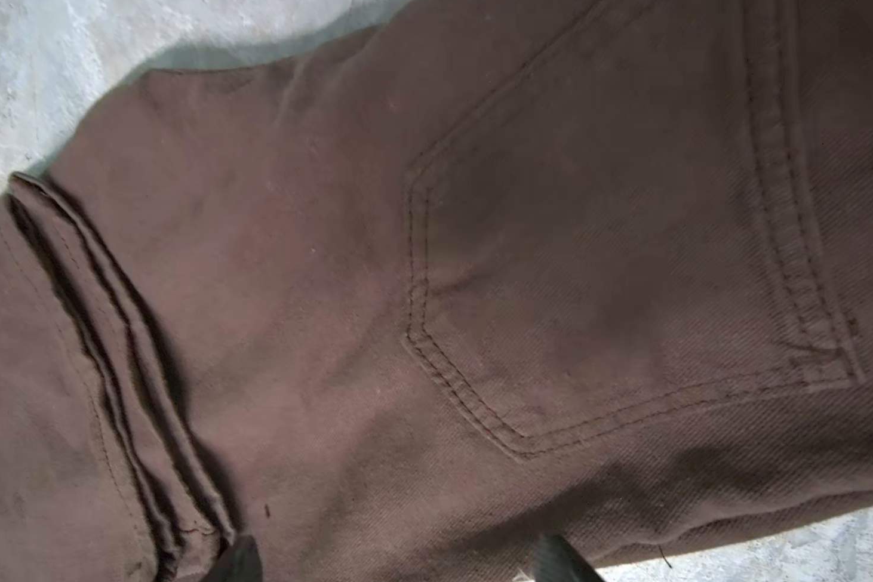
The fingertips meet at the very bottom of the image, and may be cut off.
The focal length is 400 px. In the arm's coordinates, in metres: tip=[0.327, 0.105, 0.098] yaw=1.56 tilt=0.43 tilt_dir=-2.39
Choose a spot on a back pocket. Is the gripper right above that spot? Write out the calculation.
Back pocket: pixel (614, 255)
Going straight down, the gripper lands at: (441, 443)
Offset right in the image ≈ 0.055 m
Offset up in the image ≈ 0.066 m
Image right, in the arm's axes = (cos(yaw), sin(yaw)) = (cos(1.56), sin(1.56)) = (0.011, 1.000)
Image up, in the arm's axes = (-sin(yaw), cos(yaw)) = (-1.000, 0.011)
Move = offset right × image right + offset up × image up = 0.055 × (0.011, 1.000) + 0.066 × (-1.000, 0.011) = (-0.065, 0.056) m
Target = tip + move = (0.327, 0.105) + (-0.065, 0.056) = (0.262, 0.161) m
Length of the move = √((-0.065)² + 0.056²) = 0.086 m
Lined up (within 0.02 m)? 0.086 ≥ 0.02, so no
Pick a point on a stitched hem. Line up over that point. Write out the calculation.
Stitched hem: pixel (138, 372)
Going straight down, the gripper lands at: (441, 443)
Offset right in the image ≈ -0.157 m
Offset up in the image ≈ 0.011 m
Image right, in the arm's axes = (cos(yaw), sin(yaw)) = (cos(1.56), sin(1.56)) = (0.011, 1.000)
Image up, in the arm's axes = (-sin(yaw), cos(yaw)) = (-1.000, 0.011)
Move = offset right × image right + offset up × image up = -0.157 × (0.011, 1.000) + 0.011 × (-1.000, 0.011) = (-0.013, -0.157) m
Target = tip + move = (0.327, 0.105) + (-0.013, -0.157) = (0.314, -0.052) m
Length of the move = √((-0.013)² + (-0.157)²) = 0.158 m
Already lined up (within 0.02 m)? 0.158 ≥ 0.02, so no
